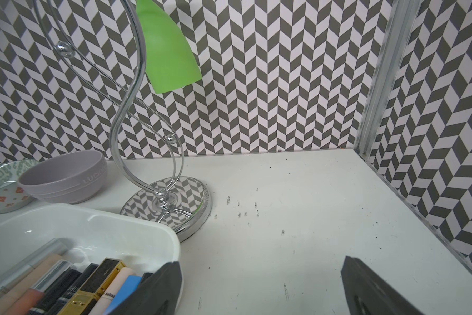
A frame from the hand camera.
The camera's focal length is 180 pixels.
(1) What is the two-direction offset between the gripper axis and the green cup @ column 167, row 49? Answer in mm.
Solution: left by 132mm and up by 115mm
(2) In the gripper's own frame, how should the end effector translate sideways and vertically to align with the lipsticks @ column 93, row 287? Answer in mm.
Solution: left by 178mm and down by 112mm
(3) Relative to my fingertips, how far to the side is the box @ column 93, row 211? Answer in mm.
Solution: left by 208mm
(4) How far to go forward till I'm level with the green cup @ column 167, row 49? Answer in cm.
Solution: about 25cm
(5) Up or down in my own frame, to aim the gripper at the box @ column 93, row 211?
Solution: down
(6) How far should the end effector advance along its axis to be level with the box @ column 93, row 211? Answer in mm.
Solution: about 116mm
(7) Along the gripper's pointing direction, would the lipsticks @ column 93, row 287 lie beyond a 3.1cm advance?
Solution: yes
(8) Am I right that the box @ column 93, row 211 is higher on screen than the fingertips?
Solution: yes
